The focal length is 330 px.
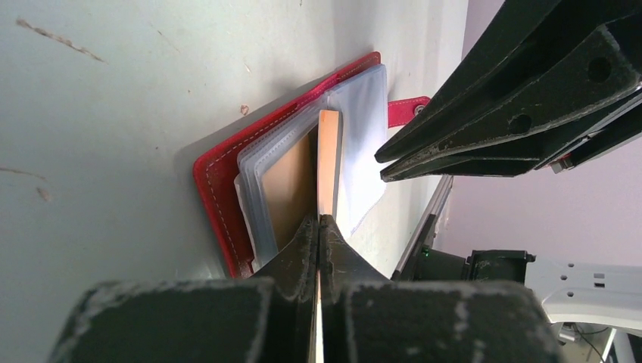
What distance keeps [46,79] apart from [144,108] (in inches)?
0.85

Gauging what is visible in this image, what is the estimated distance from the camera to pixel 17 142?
0.212ft

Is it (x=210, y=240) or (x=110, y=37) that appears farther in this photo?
(x=210, y=240)

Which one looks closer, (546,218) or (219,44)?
(219,44)

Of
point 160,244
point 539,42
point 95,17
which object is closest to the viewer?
point 95,17

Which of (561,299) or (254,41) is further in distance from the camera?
(561,299)

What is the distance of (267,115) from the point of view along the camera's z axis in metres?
0.130

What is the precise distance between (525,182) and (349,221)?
1.942ft

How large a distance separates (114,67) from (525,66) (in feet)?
0.486

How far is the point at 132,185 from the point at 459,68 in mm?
141

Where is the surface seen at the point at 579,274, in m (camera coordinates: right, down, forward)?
(0.276, 0.099, 0.345)

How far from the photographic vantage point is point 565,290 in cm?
34.2

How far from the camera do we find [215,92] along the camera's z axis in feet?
0.348

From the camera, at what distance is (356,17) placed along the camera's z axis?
18.3 cm

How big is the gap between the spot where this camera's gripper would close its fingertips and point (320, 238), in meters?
0.037

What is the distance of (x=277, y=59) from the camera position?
129 millimetres

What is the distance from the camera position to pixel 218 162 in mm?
109

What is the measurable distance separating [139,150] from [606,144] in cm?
18.4

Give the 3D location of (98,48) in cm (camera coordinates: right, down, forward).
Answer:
(-5.1, -3.1, 7.4)

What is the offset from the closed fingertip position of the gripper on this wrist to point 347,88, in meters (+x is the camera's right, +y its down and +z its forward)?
(0.015, -0.068, 0.023)

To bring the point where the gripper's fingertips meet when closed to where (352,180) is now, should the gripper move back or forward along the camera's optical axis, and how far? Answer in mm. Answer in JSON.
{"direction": "forward", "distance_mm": 43}

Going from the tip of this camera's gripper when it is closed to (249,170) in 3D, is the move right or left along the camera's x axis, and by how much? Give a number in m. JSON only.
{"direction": "left", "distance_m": 0.023}

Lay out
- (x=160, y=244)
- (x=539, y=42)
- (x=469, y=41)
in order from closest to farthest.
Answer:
1. (x=160, y=244)
2. (x=539, y=42)
3. (x=469, y=41)

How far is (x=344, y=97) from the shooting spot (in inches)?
6.75

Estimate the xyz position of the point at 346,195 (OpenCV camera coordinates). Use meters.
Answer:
(0.014, 0.007, 0.188)

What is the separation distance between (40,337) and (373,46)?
0.688 feet

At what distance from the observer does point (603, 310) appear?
1.048 ft
